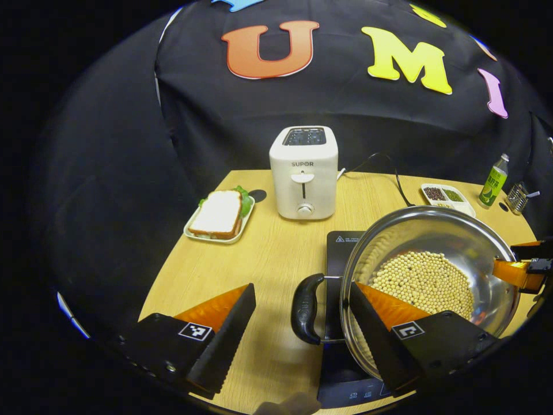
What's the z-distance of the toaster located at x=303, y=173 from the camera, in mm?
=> Approx. 288 millimetres
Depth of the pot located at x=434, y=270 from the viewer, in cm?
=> Approx. 16.6 centimetres
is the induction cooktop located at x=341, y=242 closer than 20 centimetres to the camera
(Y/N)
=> N
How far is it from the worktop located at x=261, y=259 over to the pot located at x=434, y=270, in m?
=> Approx. 0.269 metres
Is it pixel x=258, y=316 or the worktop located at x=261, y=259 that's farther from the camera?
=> The worktop located at x=261, y=259
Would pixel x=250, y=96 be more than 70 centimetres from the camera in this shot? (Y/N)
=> N
